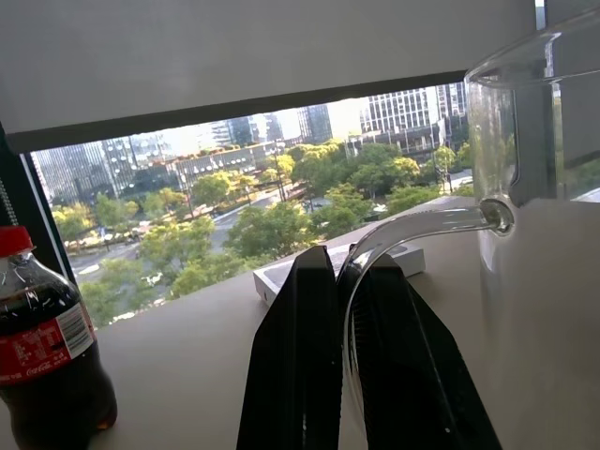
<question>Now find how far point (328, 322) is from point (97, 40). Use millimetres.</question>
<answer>594 millimetres</answer>
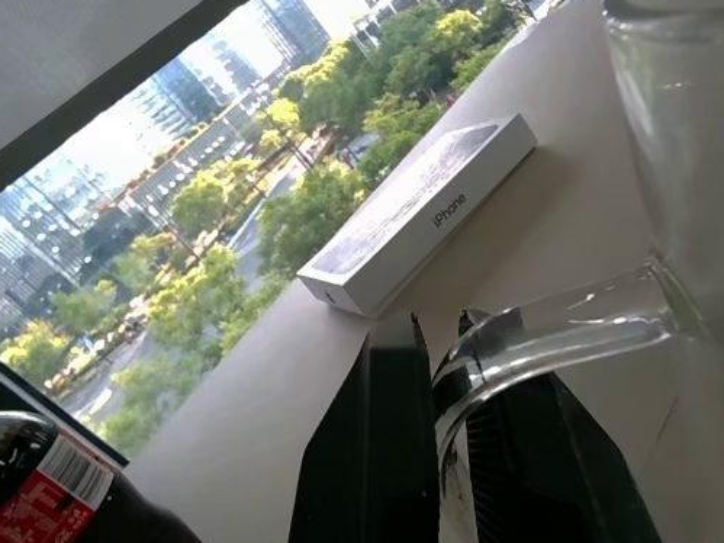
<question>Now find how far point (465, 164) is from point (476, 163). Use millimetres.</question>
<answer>7 millimetres</answer>
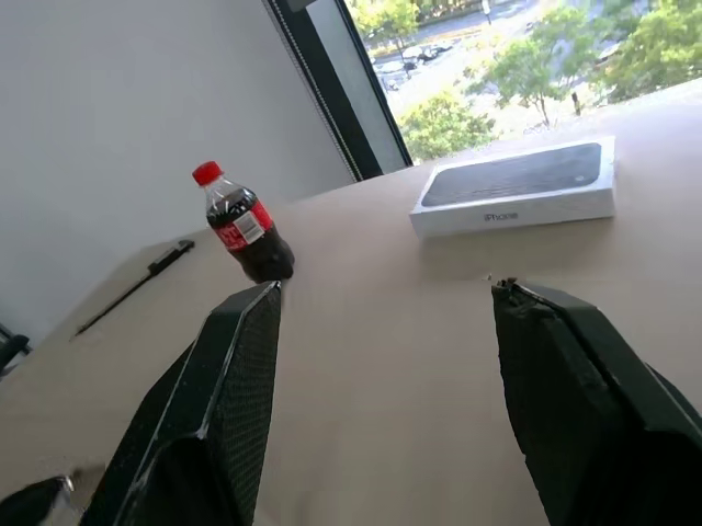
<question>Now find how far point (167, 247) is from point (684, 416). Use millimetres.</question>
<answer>832 millimetres</answer>
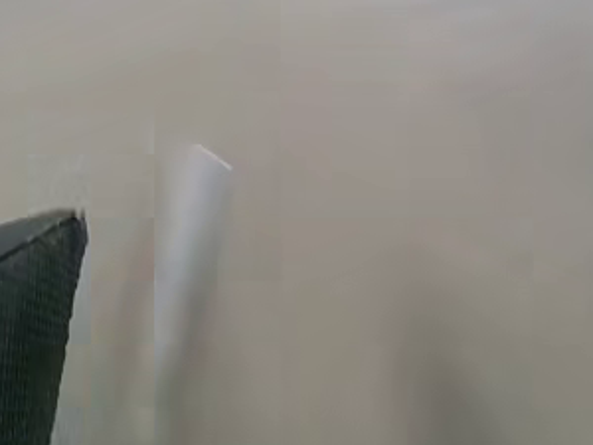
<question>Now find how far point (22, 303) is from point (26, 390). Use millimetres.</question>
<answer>9 millimetres</answer>
